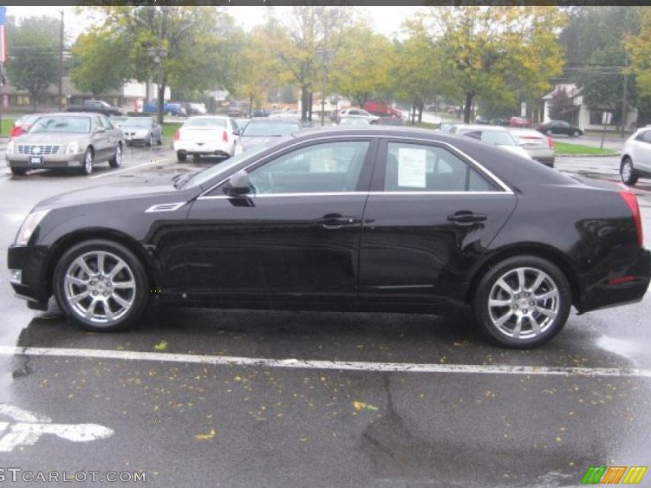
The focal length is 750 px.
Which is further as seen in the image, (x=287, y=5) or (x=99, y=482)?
(x=287, y=5)

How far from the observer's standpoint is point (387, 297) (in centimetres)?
573

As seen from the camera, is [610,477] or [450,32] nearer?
[610,477]

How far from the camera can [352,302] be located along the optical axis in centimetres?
576

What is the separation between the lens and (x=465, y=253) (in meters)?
5.69

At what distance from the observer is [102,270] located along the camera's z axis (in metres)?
5.82

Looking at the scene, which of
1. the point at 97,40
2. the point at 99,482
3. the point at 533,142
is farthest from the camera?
the point at 97,40

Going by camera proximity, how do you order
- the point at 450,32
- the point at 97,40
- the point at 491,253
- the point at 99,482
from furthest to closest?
the point at 97,40
the point at 450,32
the point at 491,253
the point at 99,482

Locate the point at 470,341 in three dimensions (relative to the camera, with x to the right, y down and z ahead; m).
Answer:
(1.16, 0.78, 6.06)

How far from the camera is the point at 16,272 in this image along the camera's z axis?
5921 millimetres

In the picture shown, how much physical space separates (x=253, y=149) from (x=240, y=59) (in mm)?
45359

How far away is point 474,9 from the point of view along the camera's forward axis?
130ft

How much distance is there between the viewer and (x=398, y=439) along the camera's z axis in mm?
4227

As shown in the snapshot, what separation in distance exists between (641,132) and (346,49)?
30.9 meters

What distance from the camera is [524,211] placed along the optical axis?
225 inches

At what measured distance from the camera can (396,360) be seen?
5.54 metres

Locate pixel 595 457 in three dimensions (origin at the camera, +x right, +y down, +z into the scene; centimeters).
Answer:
(145, 115, 406)

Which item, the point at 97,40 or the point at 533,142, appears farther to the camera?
the point at 97,40

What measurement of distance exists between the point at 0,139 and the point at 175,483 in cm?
3367

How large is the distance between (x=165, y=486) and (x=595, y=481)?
2134 mm

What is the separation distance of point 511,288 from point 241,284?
6.78 feet

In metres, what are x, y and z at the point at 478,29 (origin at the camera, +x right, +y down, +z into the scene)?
(8.15, -11.37, 40.12)

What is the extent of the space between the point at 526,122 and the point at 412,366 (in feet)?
218
